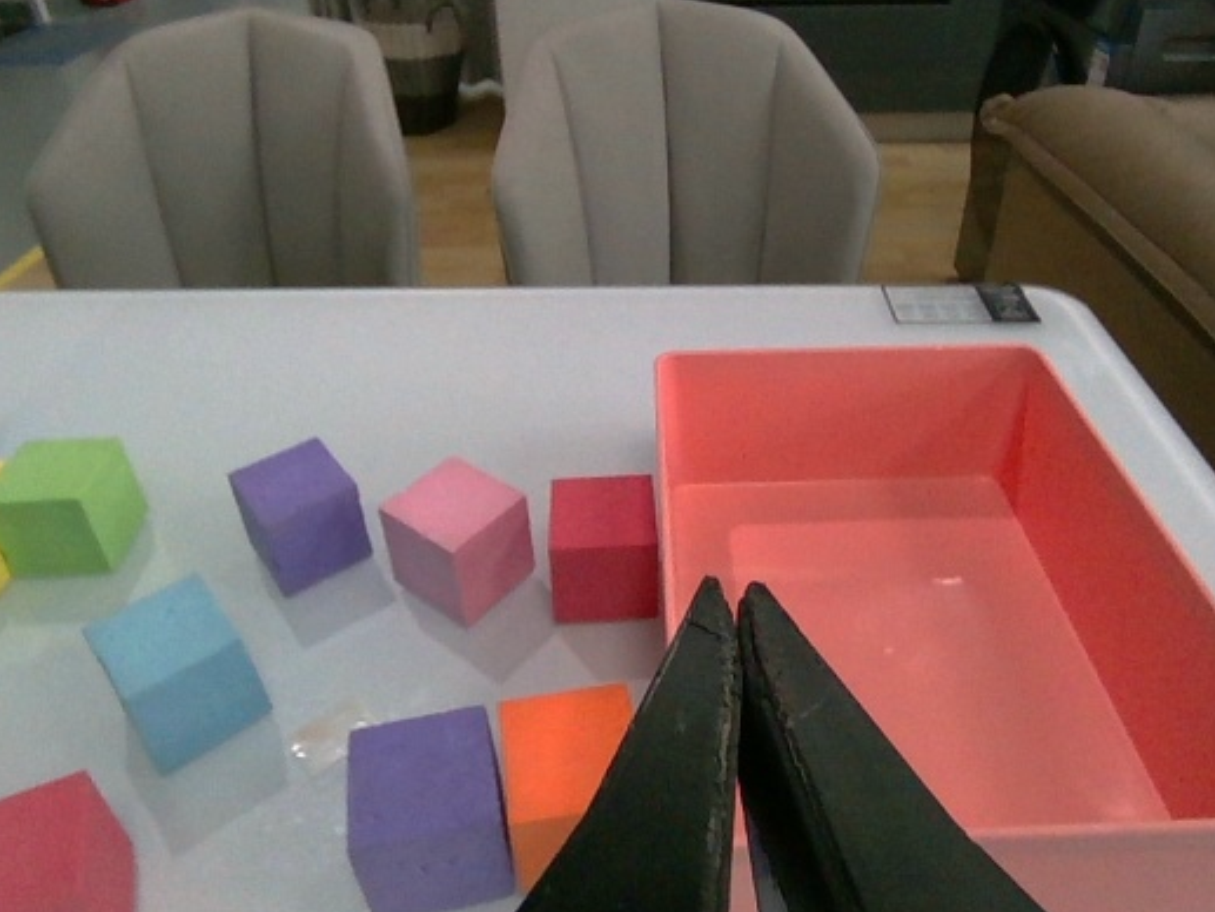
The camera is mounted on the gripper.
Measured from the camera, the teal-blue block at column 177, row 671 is 44.0 centimeters away.
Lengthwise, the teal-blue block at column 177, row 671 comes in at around 8.4 centimeters.
